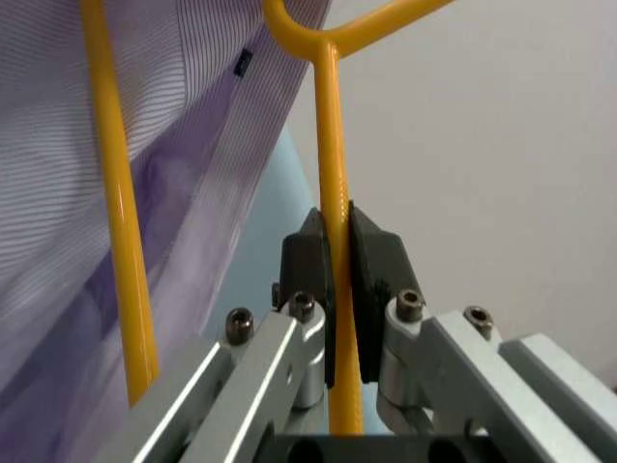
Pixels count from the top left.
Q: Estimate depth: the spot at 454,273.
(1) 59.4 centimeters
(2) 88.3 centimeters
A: (1) 59.4 centimeters
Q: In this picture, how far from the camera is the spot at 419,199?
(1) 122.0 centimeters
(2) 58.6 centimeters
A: (2) 58.6 centimeters
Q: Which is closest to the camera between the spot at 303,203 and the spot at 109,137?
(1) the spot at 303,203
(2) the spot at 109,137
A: (2) the spot at 109,137
